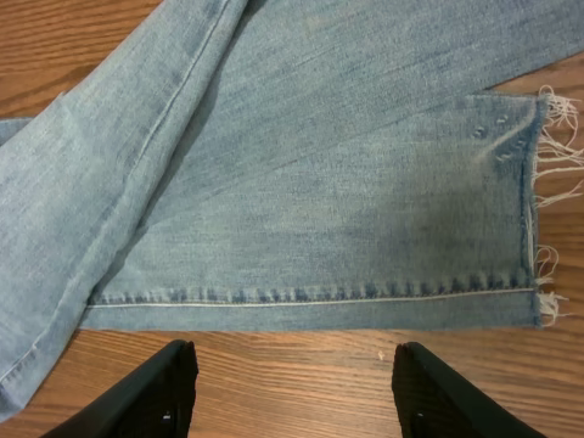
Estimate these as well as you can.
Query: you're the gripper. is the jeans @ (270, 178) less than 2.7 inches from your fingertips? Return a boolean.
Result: False
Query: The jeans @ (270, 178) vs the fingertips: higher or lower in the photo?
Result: Higher
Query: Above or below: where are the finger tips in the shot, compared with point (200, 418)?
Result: Above
